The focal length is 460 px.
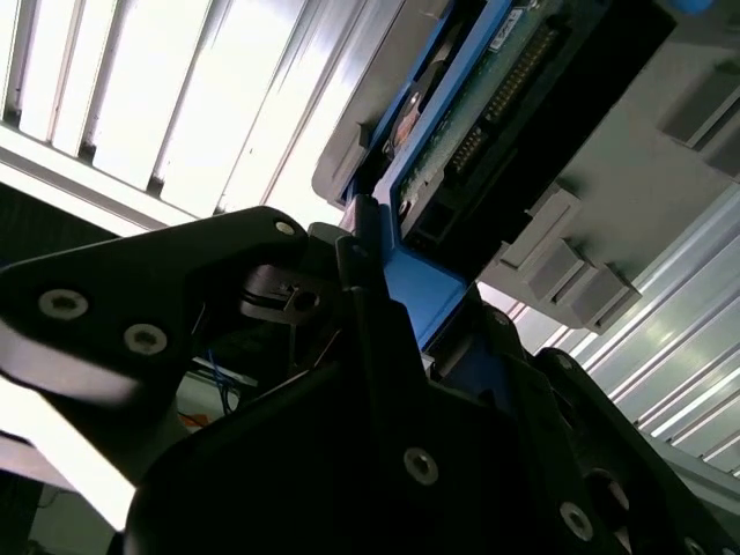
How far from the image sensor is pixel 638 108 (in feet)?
0.766

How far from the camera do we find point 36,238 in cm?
121.4

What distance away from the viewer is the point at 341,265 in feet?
0.345

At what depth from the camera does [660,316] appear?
1.027 ft

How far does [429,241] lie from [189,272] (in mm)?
57

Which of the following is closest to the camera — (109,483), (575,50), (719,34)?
(109,483)

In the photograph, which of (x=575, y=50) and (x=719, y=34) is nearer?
(x=575, y=50)

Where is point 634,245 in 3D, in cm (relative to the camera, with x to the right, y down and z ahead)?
(16.2, -1.8, 27.8)

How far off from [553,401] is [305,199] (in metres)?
0.208

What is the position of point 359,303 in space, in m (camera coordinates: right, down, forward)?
(-0.002, 0.006, 0.091)

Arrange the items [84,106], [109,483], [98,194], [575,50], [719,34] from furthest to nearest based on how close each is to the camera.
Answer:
1. [98,194]
2. [84,106]
3. [719,34]
4. [575,50]
5. [109,483]

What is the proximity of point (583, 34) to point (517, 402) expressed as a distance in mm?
73

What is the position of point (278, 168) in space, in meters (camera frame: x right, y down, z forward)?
(-0.052, -0.061, 0.262)

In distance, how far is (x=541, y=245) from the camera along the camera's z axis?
26.7cm

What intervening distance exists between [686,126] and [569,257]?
0.283 feet

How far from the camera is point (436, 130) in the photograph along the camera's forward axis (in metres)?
0.132

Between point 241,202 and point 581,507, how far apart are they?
0.245 m

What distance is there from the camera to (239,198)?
27.2 centimetres

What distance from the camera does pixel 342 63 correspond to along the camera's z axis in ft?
0.762

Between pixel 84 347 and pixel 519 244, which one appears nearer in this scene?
pixel 84 347

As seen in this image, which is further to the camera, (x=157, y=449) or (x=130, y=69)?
(x=130, y=69)

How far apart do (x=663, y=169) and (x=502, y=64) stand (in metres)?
0.200

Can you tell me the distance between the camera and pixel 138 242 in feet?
0.275
